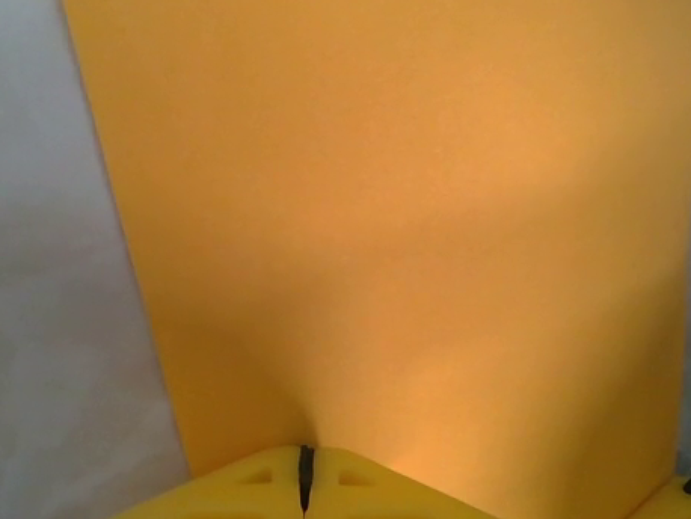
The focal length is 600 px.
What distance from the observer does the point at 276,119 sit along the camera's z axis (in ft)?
0.244

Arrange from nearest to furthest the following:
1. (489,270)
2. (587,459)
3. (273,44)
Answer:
(273,44) < (489,270) < (587,459)

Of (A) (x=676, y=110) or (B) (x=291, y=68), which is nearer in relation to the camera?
(B) (x=291, y=68)

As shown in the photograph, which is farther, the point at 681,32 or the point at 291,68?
the point at 681,32

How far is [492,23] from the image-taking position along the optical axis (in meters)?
0.085

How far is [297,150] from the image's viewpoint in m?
0.076

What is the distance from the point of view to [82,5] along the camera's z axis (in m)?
0.062

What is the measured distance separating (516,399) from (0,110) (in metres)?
0.089

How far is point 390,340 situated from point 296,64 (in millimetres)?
42

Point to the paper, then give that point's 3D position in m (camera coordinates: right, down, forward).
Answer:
(400,166), at (0.008, -0.013, 0.084)

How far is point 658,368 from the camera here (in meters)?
0.119

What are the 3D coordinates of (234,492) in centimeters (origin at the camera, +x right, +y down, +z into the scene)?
(-1.4, 2.9, 7.4)

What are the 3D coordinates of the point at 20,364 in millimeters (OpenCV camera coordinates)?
(-38, 12, 67)

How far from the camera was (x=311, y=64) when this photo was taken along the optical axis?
7.5 centimetres

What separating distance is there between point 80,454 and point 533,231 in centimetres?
7.4

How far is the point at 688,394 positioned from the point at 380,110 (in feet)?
0.301

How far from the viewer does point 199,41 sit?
6.8 centimetres

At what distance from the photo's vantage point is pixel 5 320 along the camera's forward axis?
0.065 meters
